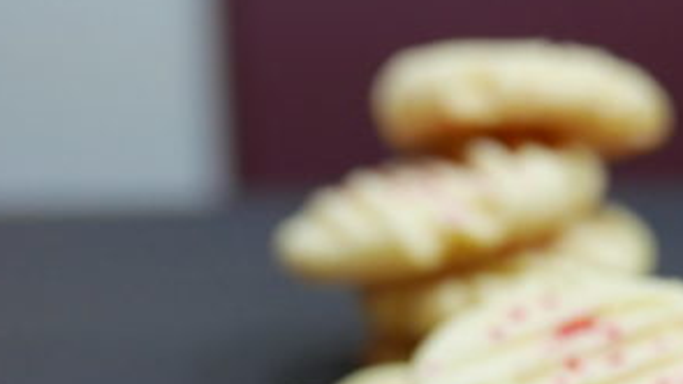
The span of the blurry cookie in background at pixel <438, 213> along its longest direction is 4.7 centimeters.
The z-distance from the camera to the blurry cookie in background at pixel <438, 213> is 38.8 centimeters.
